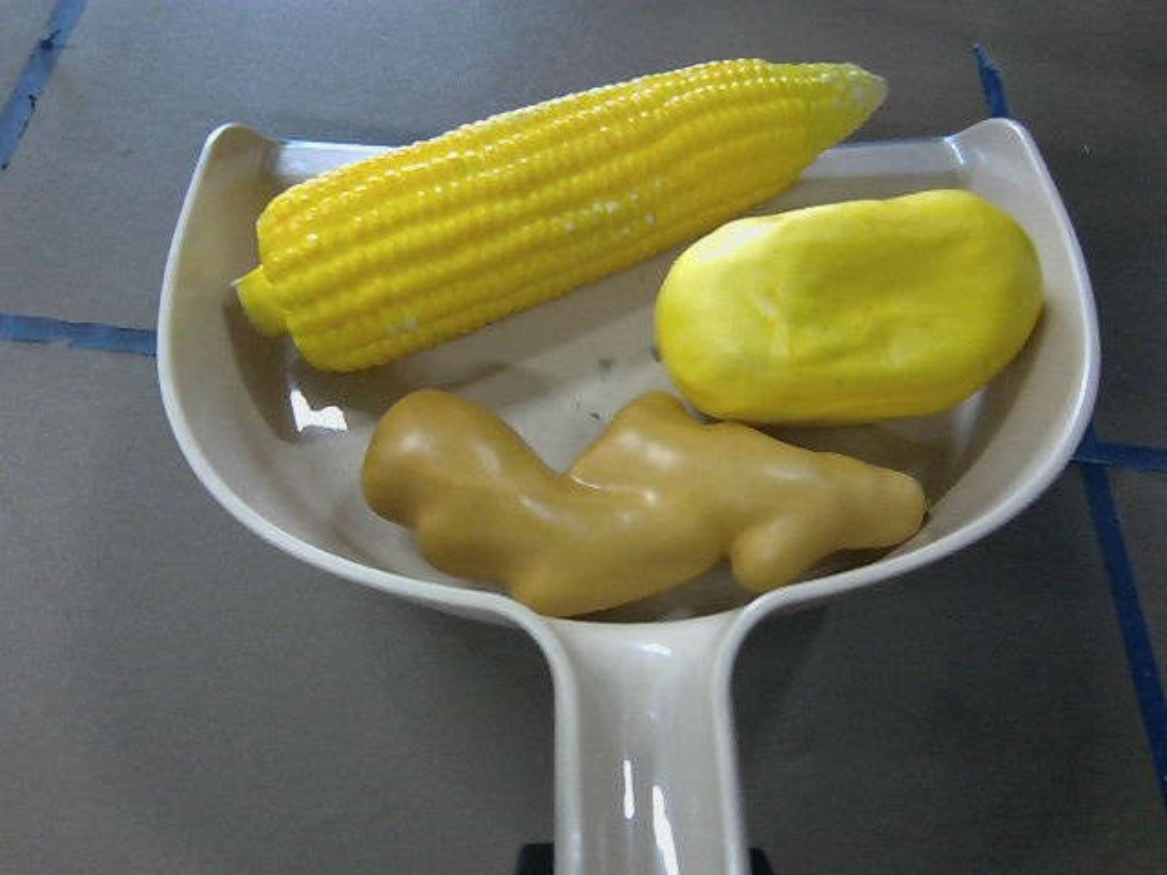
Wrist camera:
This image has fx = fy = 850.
Could a parallel gripper set to 5 inches close around the corn at (414, 245)? -> yep
What does the corn at (414, 245) measure lengthwise? -> It comes to about 7.5 inches.
What's the camera's distance to the glossy dustpan at (274, 432)? -> 8.4 inches from the camera.
